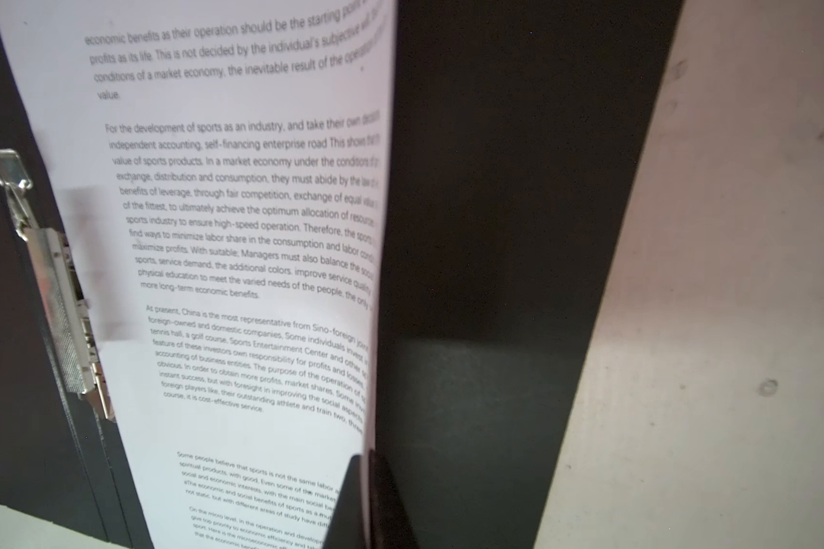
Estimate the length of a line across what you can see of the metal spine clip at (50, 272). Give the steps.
Physical size: about 13.3 cm
Edges: (9, 149), (98, 414)
Size in pixels = sqrt((98 - 9)^2 + (414 - 149)^2) = 280 px
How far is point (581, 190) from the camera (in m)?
0.102
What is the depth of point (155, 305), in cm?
15.2
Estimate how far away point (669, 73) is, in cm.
8.9
